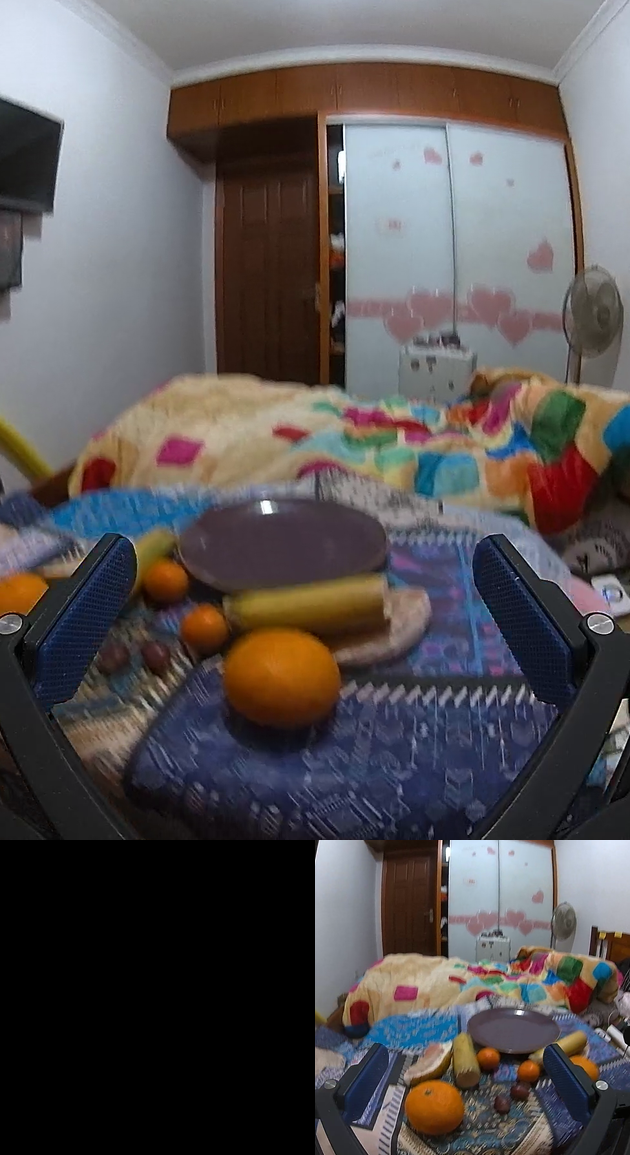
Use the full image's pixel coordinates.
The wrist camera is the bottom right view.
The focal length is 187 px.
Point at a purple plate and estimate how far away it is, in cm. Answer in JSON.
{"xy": [513, 1030], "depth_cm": 37.9}
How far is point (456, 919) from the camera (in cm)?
210.2
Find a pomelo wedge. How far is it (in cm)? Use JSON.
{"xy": [428, 1065], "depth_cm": 26.0}
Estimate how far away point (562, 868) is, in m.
1.778
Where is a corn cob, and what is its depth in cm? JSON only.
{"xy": [464, 1063], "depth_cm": 24.6}
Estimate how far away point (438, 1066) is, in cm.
25.8
